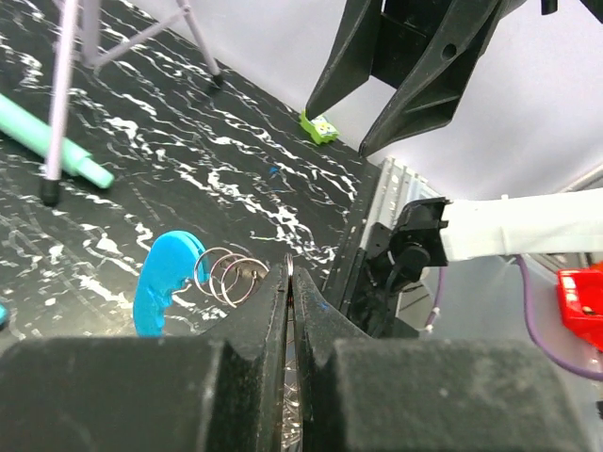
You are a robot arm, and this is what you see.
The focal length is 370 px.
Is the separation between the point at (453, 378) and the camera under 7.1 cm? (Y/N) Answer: Y
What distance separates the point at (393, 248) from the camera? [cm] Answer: 48.3 cm or so.
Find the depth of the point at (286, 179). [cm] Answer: Close to 58.8 cm.
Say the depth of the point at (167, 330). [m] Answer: It's about 0.384 m away.
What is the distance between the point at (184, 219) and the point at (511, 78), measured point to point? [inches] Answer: It comes to 21.3 in.
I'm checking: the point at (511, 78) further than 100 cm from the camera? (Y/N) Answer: N
